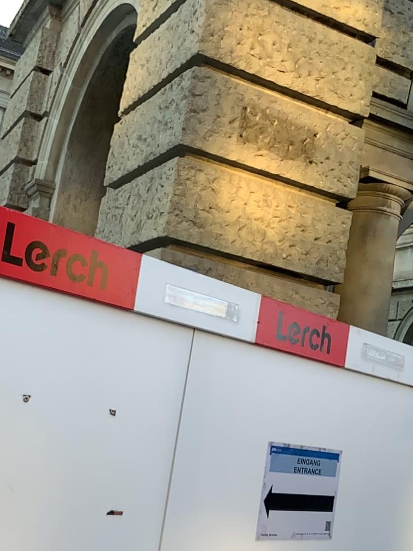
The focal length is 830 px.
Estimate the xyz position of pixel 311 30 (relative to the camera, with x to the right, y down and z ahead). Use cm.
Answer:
(61, -142, 489)

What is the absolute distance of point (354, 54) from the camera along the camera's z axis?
5.02 meters

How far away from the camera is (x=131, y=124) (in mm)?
4818

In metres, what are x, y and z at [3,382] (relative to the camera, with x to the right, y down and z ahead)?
(-0.45, 0.24, 1.83)

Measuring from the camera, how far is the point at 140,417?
2138 mm

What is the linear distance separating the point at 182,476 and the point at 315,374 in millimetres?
651

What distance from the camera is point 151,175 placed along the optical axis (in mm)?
4537

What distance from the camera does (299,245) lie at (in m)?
4.74

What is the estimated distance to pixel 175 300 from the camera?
220 centimetres

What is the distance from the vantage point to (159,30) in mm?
5015

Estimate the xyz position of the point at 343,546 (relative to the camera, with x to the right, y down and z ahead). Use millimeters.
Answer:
(469, 932, 2832)

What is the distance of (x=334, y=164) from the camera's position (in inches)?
193

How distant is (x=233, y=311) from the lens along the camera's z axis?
2.35m

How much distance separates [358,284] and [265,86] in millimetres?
1280
